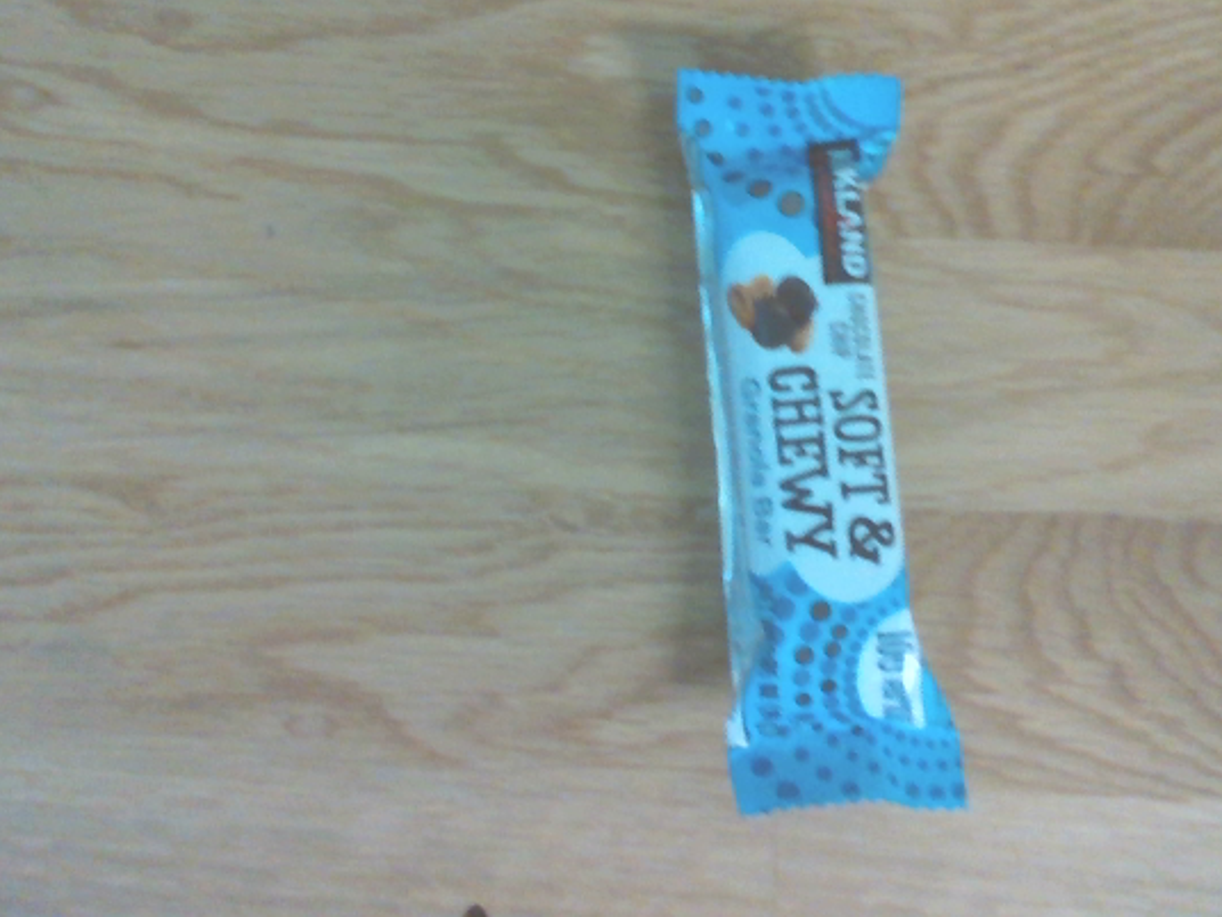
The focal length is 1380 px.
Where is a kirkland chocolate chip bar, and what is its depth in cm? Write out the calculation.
Location: (840, 721)
Edge pixels: (791, 83), (849, 799)
Size in pixels = √((849 − 791)² + (799 − 83)²) = 718 px
True size ≈ 12.2 cm
Depth = focal length × true size ÷ size in pixels = 1380 × 12.2 ÷ 718 = 23.4 cm
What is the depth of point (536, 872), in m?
0.247
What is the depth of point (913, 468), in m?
0.258
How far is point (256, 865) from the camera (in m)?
0.246
